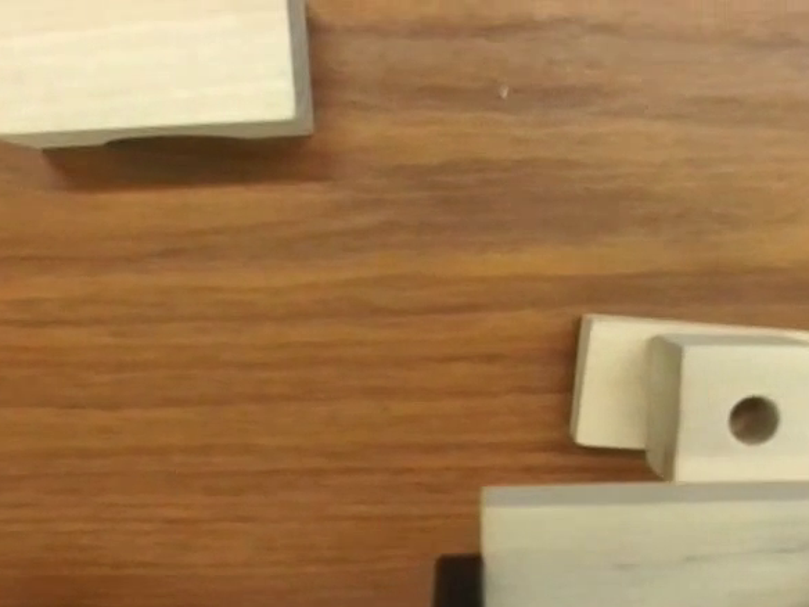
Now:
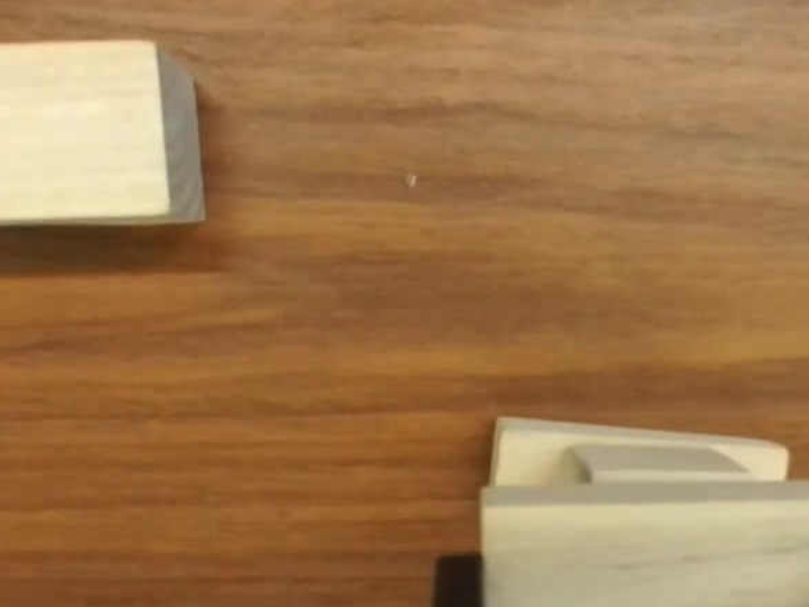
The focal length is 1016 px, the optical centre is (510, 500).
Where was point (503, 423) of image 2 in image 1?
[589, 319]
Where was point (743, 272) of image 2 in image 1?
out of view
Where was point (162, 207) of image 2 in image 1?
[289, 113]
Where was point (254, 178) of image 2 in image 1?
[359, 92]
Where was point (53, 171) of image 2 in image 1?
[188, 81]
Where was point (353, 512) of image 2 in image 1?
[450, 405]
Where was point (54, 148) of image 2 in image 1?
[189, 60]
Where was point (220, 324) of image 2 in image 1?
[328, 231]
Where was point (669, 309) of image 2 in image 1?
[743, 210]
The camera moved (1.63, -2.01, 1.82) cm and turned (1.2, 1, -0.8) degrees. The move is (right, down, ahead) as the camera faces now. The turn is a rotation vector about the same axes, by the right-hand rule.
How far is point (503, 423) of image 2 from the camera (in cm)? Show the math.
Same point in image 1: (589, 319)
Lens distortion: small
Without the rotation = (589, 319) rotated by (-1.2, -1, 0.8) degrees = (573, 342)
Disparity in y = 342 − 423 = -81 px
Pixels from centre = 342 − 500 = -158 px
Depth = (focal length × move down − pixels from centre × move ahead) ÷ disparity = (1016 × (-2.01) − (-158) × 1.82) ÷ (-81) = (-2042.16 − (-287.56)) ÷ (-81) = -1754.6 ÷ (-81) = 21.7 cm
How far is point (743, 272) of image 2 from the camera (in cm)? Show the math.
Same point in image 1: out of view, so can't triangulate
Depth ≈ 21.6 cm
